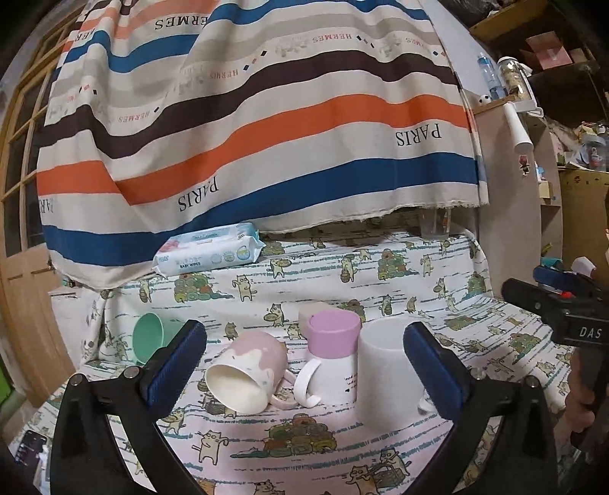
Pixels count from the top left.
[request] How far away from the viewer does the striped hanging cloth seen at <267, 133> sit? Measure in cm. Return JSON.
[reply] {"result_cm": 41.9}
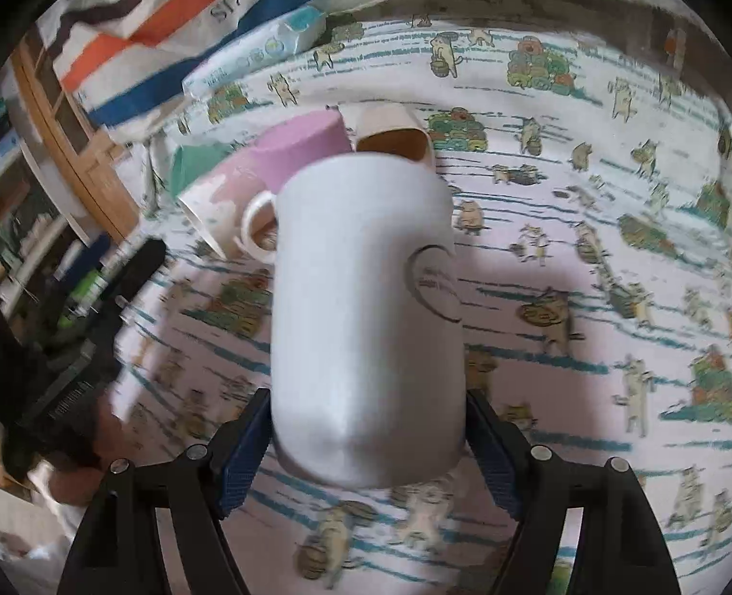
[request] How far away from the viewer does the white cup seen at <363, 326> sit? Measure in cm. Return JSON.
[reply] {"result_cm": 8.4}
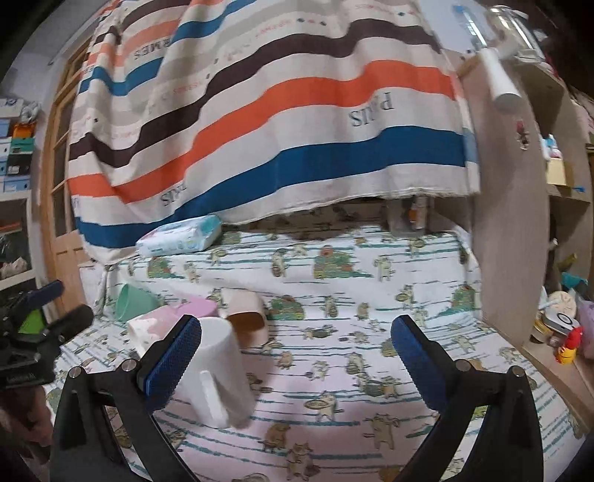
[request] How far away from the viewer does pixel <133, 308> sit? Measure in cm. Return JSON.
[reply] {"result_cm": 40.0}
